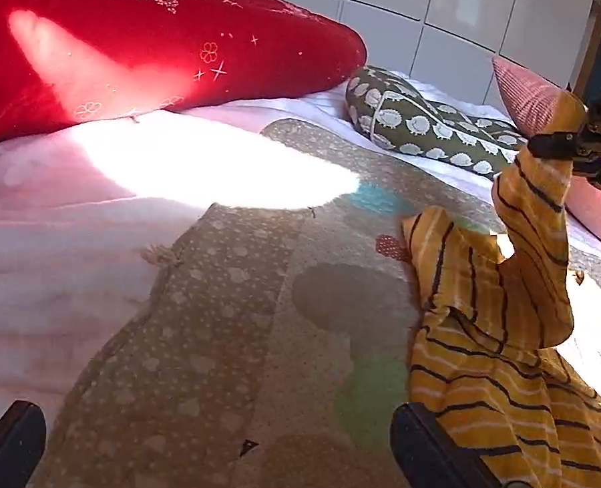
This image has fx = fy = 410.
### Estimate the camera's range to the point at (43, 292).
About 25.8 centimeters.

### How far does the point at (335, 400) lie from the point of view of this shot?
About 25.5 centimeters.

### How far off is the point at (524, 395) from whoever took this picture?
About 29.5 centimeters.

